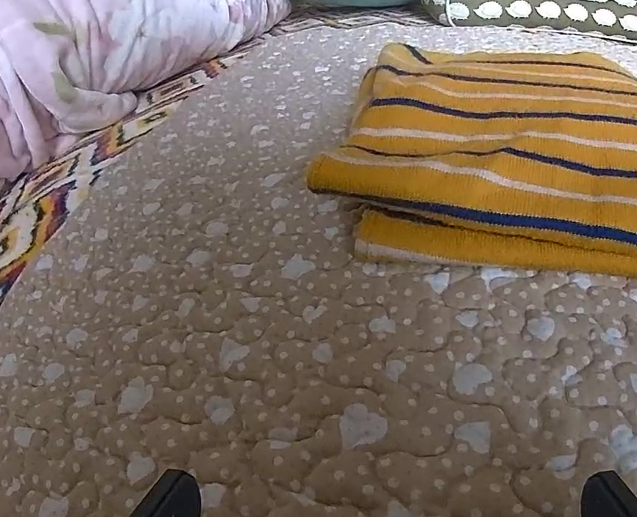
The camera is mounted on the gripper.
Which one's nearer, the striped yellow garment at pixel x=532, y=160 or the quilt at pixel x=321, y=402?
The quilt sits closer.
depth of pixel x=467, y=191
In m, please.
It's roughly 0.188 m from the lens.
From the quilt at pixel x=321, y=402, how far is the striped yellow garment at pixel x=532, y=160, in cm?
Just about 14.7 cm.
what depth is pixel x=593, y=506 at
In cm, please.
About 7.8 cm.
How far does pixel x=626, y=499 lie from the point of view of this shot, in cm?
It's 6.9 cm away.
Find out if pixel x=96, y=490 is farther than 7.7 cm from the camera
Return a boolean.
true
